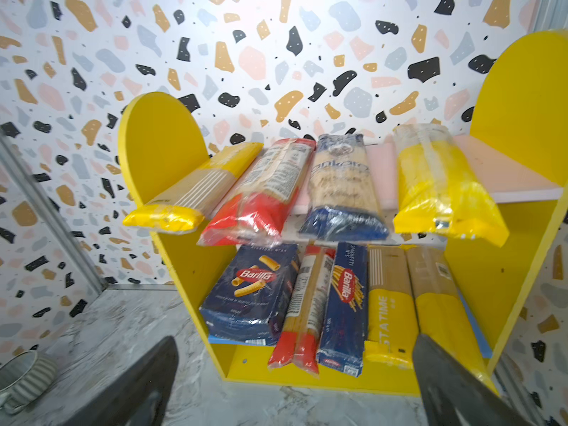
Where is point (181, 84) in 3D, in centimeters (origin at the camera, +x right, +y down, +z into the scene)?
(-21.9, -25.9, 52.5)

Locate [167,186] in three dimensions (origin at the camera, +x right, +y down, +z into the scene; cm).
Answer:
(-17.7, -3.7, 37.5)

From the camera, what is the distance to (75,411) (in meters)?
0.543

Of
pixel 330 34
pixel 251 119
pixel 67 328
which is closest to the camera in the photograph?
pixel 330 34

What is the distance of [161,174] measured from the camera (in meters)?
0.367

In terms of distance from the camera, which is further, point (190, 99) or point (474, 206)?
point (190, 99)

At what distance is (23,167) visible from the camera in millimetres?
692

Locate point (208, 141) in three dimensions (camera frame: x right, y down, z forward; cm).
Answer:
(-17.9, -15.9, 57.8)

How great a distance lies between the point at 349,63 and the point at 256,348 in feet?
1.999

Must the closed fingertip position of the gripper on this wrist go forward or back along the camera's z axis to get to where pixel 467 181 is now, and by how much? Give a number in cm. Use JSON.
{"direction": "forward", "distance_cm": 9.9}

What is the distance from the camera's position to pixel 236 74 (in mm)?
498

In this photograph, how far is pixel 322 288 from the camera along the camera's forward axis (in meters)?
0.471

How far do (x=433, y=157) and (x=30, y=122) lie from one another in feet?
2.903

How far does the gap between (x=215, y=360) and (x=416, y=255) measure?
1.524 feet

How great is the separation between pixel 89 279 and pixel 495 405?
3.585ft

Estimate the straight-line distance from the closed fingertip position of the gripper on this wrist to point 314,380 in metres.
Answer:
0.487

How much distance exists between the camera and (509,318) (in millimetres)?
312

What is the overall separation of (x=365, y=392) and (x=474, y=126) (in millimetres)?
493

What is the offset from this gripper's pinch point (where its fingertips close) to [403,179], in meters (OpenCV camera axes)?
(0.119, -0.082, 0.146)

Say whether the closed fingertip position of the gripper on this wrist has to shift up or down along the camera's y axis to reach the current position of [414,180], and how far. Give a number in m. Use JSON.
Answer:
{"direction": "up", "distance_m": 0.079}

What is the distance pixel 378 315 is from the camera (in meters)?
0.402

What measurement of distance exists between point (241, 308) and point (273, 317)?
0.060 metres

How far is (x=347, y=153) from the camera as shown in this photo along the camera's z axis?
307mm

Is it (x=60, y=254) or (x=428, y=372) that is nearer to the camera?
(x=428, y=372)

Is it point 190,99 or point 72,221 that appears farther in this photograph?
point 72,221

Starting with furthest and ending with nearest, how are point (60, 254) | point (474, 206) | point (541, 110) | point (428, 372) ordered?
1. point (60, 254)
2. point (541, 110)
3. point (474, 206)
4. point (428, 372)

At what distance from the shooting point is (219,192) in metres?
0.324
